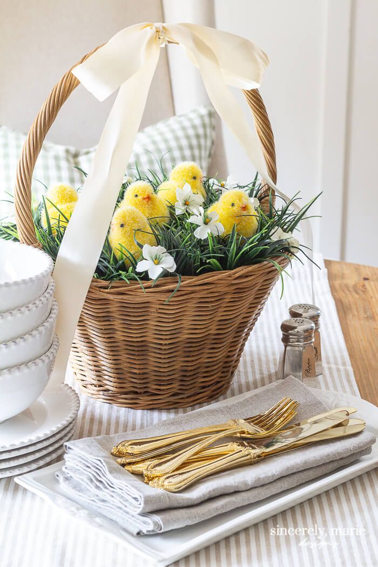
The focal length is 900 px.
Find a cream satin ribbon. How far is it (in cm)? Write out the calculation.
Position in the image: (121, 136)
Edges: (49, 383), (203, 28)
Span in the image = √((203 − 49)² + (383 − 28)²) = 387 px
Actual span ≈ 43.7 cm
Distance from the camera = focal length × actual span / span in the image = 900 × 43.7 / 387 = 101.6 cm
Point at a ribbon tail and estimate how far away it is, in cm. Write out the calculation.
Position in the image: (96, 207)
Edges: (52, 386), (150, 40)
Span in the image = √((150 − 52)² + (386 − 40)²) = 360 px
Actual span ≈ 39.9 cm
Distance from the camera = focal length × actual span / span in the image = 900 × 39.9 / 360 = 99.8 cm
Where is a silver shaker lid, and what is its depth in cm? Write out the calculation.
Position in the image: (297, 331)
Edges: (282, 332), (314, 329)
Span in the image = √((314 − 282)² + (332 − 329)²) = 32 px
Actual span ≈ 3.8 cm
Distance from the camera = focal length × actual span / span in the image = 900 × 3.8 / 32 = 106.9 cm
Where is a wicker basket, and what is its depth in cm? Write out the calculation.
Position in the image: (142, 322)
Edges: (57, 83), (198, 401)
Span in the image = √((198 − 57)² + (401 − 83)²) = 348 px
Actual span ≈ 38.5 cm
Distance from the camera = focal length × actual span / span in the image = 900 × 38.5 / 348 = 99.6 cm
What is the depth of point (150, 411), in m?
1.03
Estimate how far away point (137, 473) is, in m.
0.84
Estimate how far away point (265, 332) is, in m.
1.24
